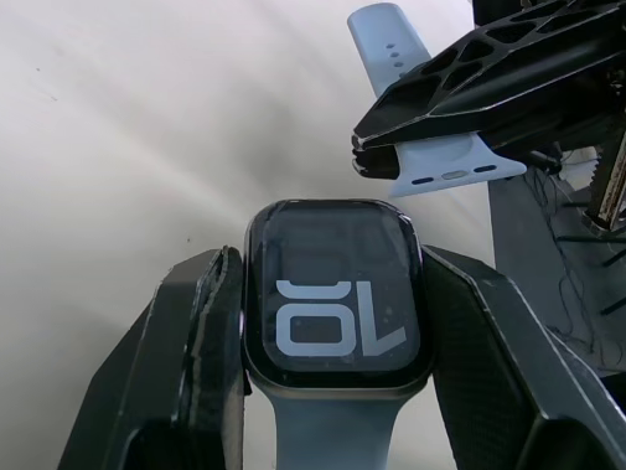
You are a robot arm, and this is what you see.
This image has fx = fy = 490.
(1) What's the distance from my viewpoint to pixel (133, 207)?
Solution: 0.155 m
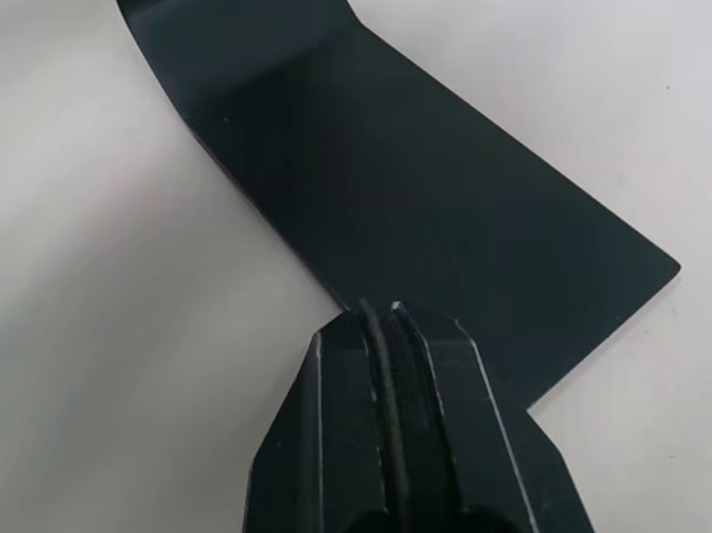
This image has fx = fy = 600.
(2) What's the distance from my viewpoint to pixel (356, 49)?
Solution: 0.152 m
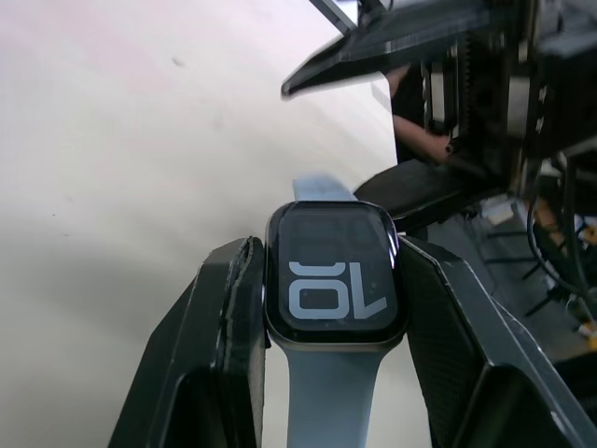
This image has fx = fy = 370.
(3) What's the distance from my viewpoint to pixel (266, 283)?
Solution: 0.088 m
